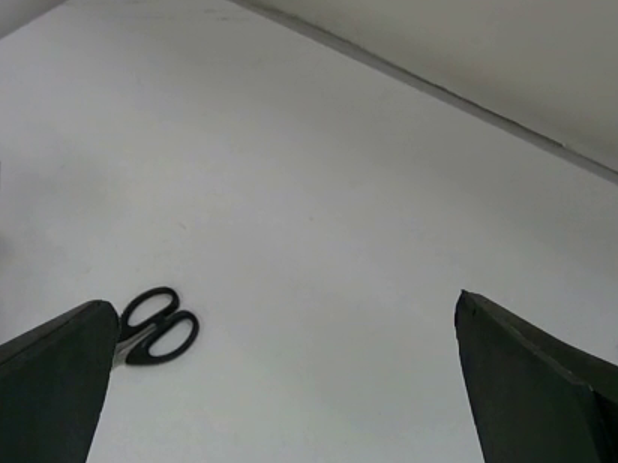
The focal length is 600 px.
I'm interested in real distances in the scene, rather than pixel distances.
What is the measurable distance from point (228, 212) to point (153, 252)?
7.5 centimetres

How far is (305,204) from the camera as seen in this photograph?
0.531 metres

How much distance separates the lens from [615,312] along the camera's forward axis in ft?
1.475

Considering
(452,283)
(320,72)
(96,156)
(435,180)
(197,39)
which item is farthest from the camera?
(197,39)

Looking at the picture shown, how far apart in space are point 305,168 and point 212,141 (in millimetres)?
101

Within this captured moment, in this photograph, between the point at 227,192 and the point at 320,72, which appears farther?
the point at 320,72

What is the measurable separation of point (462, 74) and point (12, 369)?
1.878ft

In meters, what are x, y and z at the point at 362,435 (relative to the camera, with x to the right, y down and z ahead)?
(0.036, 0.140, 0.406)

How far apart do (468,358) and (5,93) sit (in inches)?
26.00

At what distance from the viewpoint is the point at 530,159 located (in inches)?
21.49

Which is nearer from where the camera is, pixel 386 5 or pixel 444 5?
pixel 444 5

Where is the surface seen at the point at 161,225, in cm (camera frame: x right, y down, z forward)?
(-13.1, -0.5, 52.7)

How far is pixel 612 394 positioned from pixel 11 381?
9.3 cm

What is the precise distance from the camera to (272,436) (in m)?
0.410

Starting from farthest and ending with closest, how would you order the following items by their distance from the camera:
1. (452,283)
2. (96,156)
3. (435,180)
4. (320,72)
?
(320,72) > (96,156) > (435,180) > (452,283)

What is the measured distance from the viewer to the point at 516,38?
0.531 m

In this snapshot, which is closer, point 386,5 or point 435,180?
point 435,180

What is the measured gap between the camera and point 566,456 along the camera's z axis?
8.8cm

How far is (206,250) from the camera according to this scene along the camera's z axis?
50.7 centimetres

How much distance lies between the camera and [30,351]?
0.347 feet

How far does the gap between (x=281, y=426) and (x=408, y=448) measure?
0.089 metres

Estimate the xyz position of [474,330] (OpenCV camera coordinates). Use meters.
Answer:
(0.038, 0.023, 0.135)

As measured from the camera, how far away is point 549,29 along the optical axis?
50.2 cm
